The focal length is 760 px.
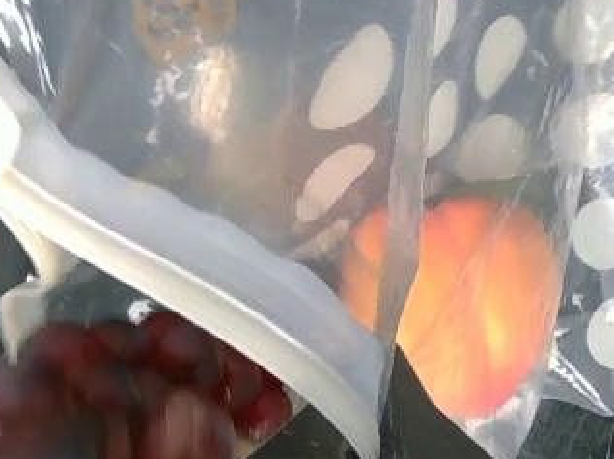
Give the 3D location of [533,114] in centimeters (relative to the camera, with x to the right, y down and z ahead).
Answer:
(9.3, -4.7, 30.2)

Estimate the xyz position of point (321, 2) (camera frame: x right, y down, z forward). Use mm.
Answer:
(6, -88, 297)

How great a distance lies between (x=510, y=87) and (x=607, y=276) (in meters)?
0.090

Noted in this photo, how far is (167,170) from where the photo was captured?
0.292 metres

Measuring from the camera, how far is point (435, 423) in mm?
98

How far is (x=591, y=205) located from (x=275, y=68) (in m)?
0.141

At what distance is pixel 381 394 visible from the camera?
112mm

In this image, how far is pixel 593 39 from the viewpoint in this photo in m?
0.292

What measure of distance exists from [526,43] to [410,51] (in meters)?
0.046

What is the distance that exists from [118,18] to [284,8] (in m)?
0.065

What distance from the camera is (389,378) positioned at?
11.9 cm

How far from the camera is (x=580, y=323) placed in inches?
12.56

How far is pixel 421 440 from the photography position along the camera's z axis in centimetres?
9.2

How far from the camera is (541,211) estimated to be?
30.9 cm

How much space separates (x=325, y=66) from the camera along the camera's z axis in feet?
0.992

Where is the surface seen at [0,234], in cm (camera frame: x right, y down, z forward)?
(-14.4, 0.3, 37.3)
